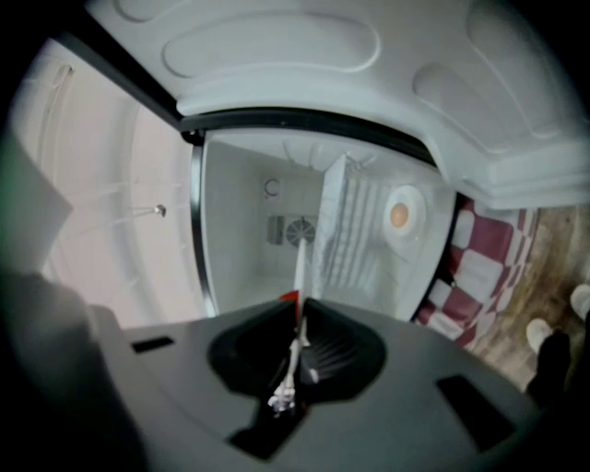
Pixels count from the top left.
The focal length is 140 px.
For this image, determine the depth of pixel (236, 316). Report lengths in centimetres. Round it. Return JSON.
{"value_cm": 7}
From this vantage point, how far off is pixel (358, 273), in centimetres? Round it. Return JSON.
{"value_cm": 42}
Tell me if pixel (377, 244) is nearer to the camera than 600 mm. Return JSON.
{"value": true}
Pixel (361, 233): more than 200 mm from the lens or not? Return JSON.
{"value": true}
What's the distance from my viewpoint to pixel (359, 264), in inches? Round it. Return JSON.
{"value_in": 16}
